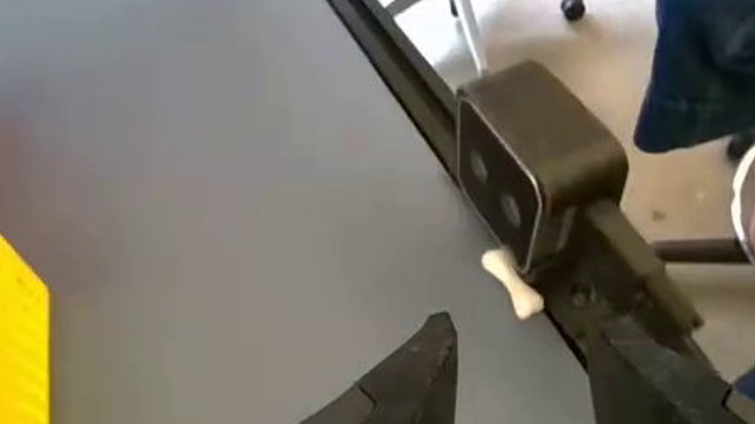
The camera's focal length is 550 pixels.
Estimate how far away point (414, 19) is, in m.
1.525
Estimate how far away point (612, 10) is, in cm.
150.2
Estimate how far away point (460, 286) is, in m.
0.178
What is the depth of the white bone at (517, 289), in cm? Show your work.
Actual span ≈ 2.5 cm
Edges: (490, 250), (534, 314)
Span in the image = √((534 − 490)² + (314 − 250)²) = 78 px
Distance = focal length × actual span / span in the image = 550 × 2.5 / 78 = 17.6 cm
